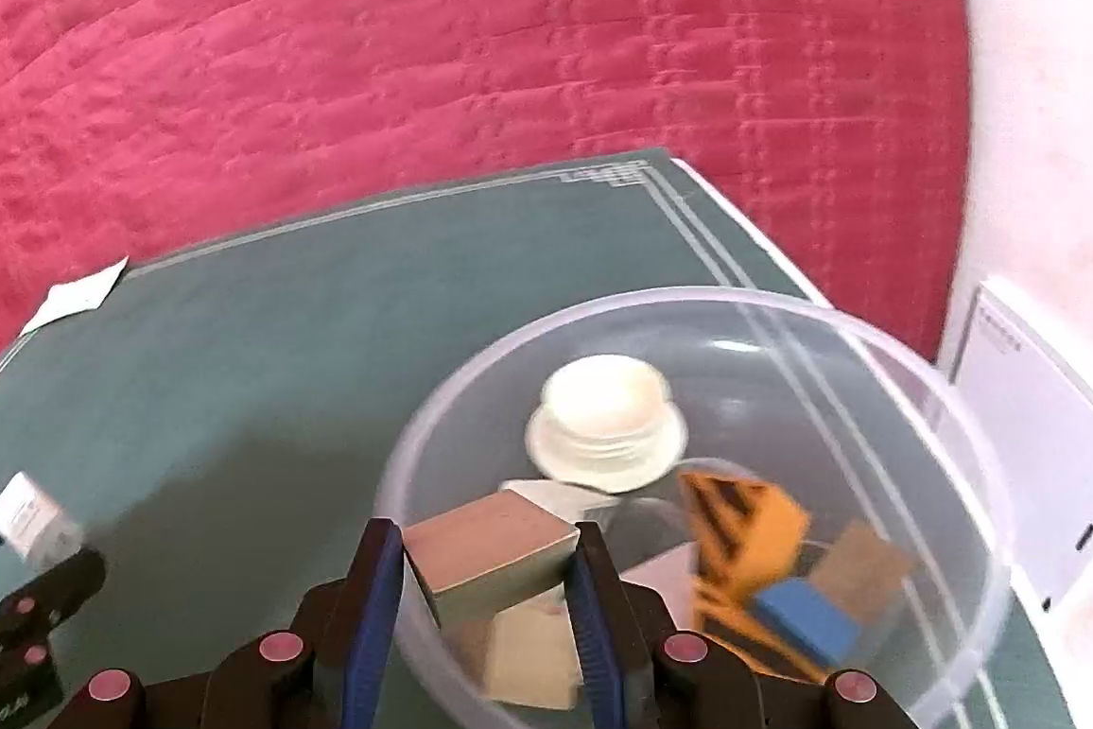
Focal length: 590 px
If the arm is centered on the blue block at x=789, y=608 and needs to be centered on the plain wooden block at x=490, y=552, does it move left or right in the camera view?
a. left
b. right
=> a
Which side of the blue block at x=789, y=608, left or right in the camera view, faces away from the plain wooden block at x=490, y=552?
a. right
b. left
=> a
